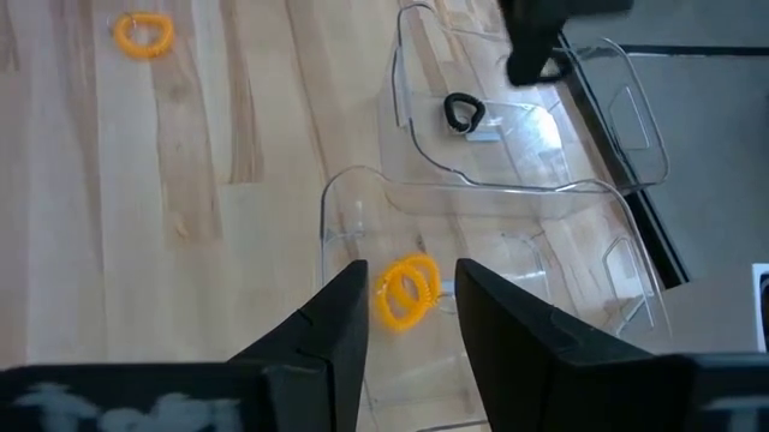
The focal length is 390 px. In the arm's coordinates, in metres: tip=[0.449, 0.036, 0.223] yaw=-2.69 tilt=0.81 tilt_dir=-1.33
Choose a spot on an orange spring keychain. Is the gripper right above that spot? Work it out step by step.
Orange spring keychain: pixel (139, 52)
Where the gripper would land: (333, 351)
Offset right in the picture ≈ -0.200 m
Offset up in the picture ≈ 0.259 m
Picture right, in the arm's axes = (cos(yaw), sin(yaw)) = (cos(-2.69), sin(-2.69)) = (-0.900, -0.436)
Picture up, in the arm's axes = (-sin(yaw), cos(yaw)) = (0.436, -0.900)
Move = offset right * picture right + offset up * picture up = -0.200 * (-0.900, -0.436) + 0.259 * (0.436, -0.900) = (0.293, -0.146) m
Goal = tip + move = (0.449, 0.036) + (0.293, -0.146) = (0.742, -0.110) m
Length of the move = sqrt(0.293^2 + (-0.146)^2) = 0.327 m
Lined up (within 0.02 m)? 0.327 >= 0.02, so no
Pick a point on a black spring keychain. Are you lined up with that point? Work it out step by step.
Black spring keychain: pixel (463, 127)
Where the gripper would land: (333, 351)
Offset right in the picture ≈ 0.127 m
Offset up in the picture ≈ 0.235 m
Picture right, in the arm's axes = (cos(yaw), sin(yaw)) = (cos(-2.69), sin(-2.69)) = (-0.900, -0.436)
Picture up, in the arm's axes = (-sin(yaw), cos(yaw)) = (0.436, -0.900)
Move = offset right * picture right + offset up * picture up = 0.127 * (-0.900, -0.436) + 0.235 * (0.436, -0.900) = (-0.012, -0.267) m
Goal = tip + move = (0.449, 0.036) + (-0.012, -0.267) = (0.437, -0.231) m
Length of the move = sqrt((-0.012)^2 + (-0.267)^2) = 0.267 m
Lined up (within 0.02 m)? 0.267 >= 0.02, so no
